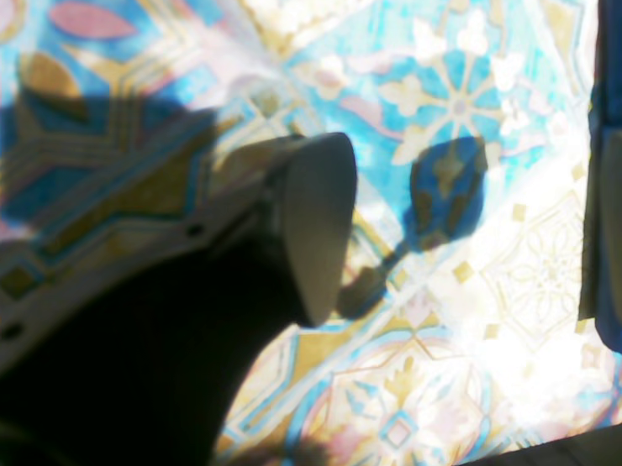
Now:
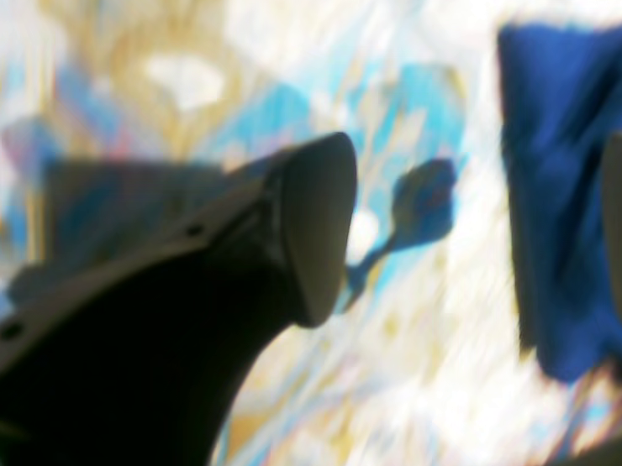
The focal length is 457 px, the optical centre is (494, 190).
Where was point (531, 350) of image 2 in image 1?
[590, 319]
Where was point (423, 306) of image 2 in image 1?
[495, 257]
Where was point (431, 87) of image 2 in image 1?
[533, 28]
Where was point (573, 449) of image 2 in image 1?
[615, 419]
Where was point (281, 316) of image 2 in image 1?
on the gripper
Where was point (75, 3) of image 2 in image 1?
out of view
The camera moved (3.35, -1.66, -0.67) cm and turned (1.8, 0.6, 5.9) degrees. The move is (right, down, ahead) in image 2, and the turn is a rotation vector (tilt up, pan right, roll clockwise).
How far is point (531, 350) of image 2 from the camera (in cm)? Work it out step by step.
In image 1: (590, 319)
Lens distortion: small
Corrected for the turn = (590, 319) rotated by (-1.8, -0.6, -5.9) degrees = (599, 324)
Parallax in x = 599 − 531 = 68 px
Pixels from centre = 599 − 494 = 105 px
Depth = (focal length × move right − pixels from centre × move ahead) ÷ parallax = (457 × 3.35 − 105 × (-0.67)) ÷ 68 = (1530.95 − (-70.35)) ÷ 68 = 1601.3 ÷ 68 = 23.5 cm
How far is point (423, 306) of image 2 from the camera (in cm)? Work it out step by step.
In image 1: (495, 257)
Lens distortion: small
Corrected for the turn = (495, 257) rotated by (-1.8, -0.6, -5.9) degrees = (498, 271)
Parallax in x = 498 − 423 = 75 px
Pixels from centre = 498 − 494 = 4 px
Depth = (focal length × move right − pixels from centre × move ahead) ÷ parallax = (457 × 3.35 − 4 × (-0.67)) ÷ 75 = (1530.95 − (-2.68)) ÷ 75 = 1533.63 ÷ 75 = 20.4 cm
